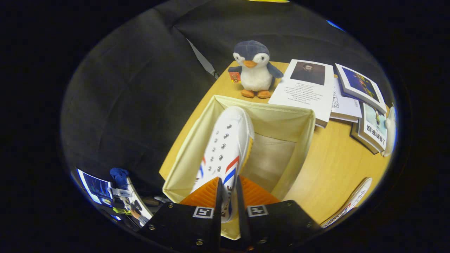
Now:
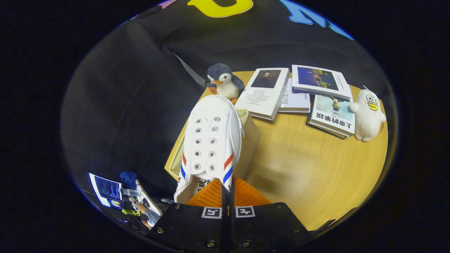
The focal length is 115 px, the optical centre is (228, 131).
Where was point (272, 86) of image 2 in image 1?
[322, 83]
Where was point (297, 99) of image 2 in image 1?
[348, 105]
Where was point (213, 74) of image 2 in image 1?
[245, 52]
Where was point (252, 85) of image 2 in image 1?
[292, 76]
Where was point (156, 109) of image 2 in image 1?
[156, 97]
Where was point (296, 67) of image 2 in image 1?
[340, 67]
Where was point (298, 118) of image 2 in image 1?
[343, 128]
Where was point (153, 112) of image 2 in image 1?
[151, 101]
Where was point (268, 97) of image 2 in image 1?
[320, 96]
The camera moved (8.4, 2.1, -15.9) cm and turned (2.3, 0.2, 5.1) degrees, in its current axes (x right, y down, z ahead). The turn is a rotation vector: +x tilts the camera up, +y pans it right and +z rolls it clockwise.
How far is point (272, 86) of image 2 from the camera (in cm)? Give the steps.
Same point in image 1: (322, 83)
Lens distortion: too large to triangulate
Depth ≈ 39.4 cm
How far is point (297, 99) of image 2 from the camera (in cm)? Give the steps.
Same point in image 1: (348, 105)
Lens distortion: too large to triangulate
Depth ≈ 34.6 cm
